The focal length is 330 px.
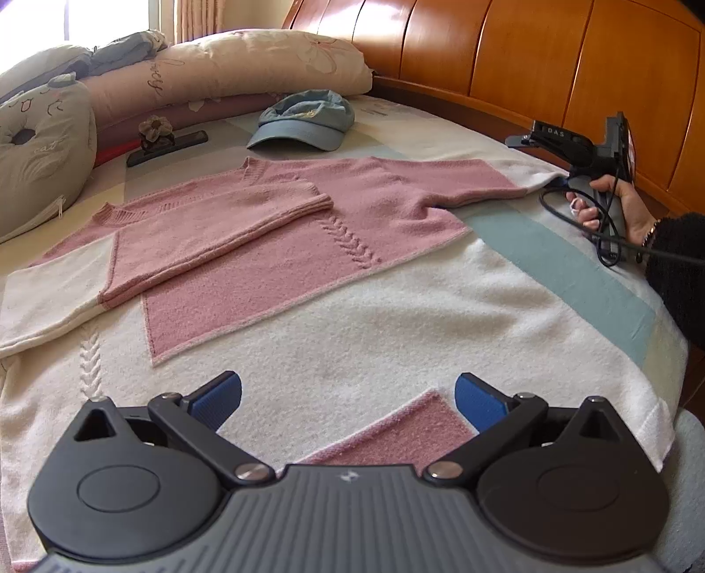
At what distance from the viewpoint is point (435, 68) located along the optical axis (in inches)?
27.22

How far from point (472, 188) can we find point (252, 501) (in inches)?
14.95

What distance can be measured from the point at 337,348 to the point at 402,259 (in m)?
0.10

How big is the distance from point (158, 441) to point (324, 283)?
0.17 meters

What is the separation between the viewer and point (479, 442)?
69 mm

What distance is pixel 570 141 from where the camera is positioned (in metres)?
0.29

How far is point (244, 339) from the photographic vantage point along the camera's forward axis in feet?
0.65

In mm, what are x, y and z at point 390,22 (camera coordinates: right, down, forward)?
(124, -839, 734)

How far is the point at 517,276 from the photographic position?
24.8cm

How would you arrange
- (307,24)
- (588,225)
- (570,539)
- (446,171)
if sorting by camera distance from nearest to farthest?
1. (570,539)
2. (588,225)
3. (446,171)
4. (307,24)

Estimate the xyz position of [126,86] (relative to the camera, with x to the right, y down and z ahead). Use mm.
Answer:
(-452, -429, 444)

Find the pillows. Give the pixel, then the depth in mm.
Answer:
(247, 66), 582 mm

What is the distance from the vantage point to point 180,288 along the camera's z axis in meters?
0.23

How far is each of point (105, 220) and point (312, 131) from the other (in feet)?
1.07

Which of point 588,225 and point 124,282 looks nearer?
point 124,282

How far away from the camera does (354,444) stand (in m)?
0.15

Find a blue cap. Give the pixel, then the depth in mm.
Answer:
(304, 121), 473 mm

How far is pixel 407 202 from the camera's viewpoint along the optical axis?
0.32 meters

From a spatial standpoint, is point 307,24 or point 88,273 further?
point 307,24

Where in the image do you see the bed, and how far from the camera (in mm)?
(573, 265), 281 mm
